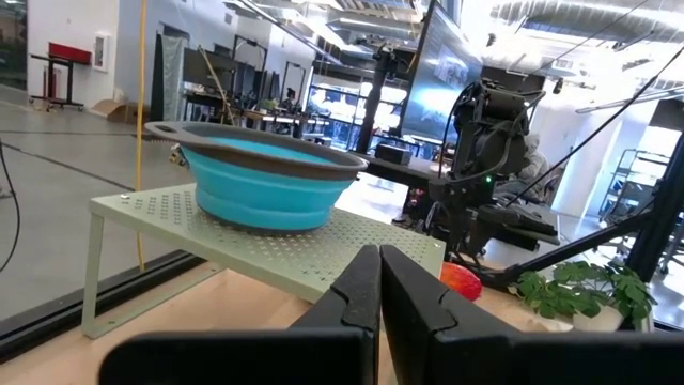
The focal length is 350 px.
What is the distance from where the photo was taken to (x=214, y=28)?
5.031 meters

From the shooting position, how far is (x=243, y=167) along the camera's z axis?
28.0 centimetres

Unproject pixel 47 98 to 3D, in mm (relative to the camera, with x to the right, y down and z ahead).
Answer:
(-4465, -1460, 5138)

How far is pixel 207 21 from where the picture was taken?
4988mm

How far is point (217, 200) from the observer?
308mm

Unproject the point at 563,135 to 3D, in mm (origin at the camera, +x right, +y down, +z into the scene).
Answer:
(2953, -821, 4627)

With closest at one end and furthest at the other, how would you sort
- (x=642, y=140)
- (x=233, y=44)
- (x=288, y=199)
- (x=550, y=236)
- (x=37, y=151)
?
(x=288, y=199) → (x=550, y=236) → (x=37, y=151) → (x=642, y=140) → (x=233, y=44)

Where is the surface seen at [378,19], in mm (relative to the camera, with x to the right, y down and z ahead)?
(479, -2482, 4847)

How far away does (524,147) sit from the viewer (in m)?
0.503

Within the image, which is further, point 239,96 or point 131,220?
point 239,96

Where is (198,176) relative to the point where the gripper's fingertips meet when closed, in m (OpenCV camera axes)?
(-0.141, -0.036, 0.199)

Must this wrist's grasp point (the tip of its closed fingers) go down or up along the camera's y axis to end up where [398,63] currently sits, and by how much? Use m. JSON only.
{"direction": "up", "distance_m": 0.557}

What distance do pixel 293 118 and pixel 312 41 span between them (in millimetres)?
1218

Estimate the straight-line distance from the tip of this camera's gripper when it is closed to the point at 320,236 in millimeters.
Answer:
249

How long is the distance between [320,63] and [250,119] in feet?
4.428

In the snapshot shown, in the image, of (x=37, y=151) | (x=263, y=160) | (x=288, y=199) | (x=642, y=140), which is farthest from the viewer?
(x=642, y=140)

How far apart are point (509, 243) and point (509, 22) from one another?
3617 mm

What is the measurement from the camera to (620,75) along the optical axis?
4.312 metres

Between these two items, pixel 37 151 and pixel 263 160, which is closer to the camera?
pixel 263 160

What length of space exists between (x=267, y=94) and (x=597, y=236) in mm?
4905

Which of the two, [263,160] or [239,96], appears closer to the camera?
[263,160]

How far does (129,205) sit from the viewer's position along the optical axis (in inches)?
12.57

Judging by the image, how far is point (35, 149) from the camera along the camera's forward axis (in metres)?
3.733

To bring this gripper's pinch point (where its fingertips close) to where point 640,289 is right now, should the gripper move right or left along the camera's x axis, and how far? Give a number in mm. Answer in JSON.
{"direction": "right", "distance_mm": 476}

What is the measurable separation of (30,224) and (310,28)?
411.5 cm

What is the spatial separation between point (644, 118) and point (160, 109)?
6.203 meters

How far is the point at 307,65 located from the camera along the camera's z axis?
5.119m
